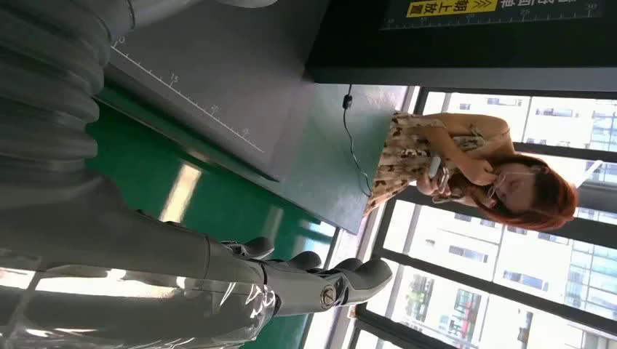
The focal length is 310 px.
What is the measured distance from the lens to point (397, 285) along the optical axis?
199.9cm

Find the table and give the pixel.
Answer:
(331, 160)
